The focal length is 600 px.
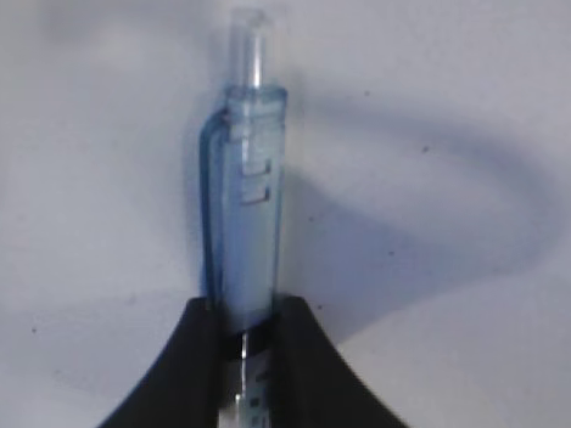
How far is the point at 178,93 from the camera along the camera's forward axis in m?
0.11

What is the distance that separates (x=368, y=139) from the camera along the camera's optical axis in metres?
0.11

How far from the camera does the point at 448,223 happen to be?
11.1 centimetres

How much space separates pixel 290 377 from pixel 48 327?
2.66 inches

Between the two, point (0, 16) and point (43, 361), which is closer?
point (0, 16)

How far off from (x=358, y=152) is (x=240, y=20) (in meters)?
0.03

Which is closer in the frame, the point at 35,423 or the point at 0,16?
the point at 0,16

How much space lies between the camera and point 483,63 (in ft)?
0.33

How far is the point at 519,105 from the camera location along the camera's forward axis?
102 millimetres

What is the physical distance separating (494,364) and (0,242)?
0.10 m

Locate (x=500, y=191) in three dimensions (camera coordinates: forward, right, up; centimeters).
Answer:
(10.8, 3.8, 0.4)

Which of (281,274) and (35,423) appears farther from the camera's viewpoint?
(35,423)

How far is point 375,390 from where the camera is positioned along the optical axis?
126 millimetres

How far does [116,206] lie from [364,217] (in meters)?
0.05

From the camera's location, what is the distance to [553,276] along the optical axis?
0.11m

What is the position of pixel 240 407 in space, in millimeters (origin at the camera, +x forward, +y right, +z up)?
(117, -9, -37)

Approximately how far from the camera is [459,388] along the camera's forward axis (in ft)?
0.40

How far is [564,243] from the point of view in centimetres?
11.0

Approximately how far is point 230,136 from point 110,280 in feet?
0.15

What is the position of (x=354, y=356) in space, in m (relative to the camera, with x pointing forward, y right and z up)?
(0.124, 0.014, -0.029)

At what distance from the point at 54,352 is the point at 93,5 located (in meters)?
0.08
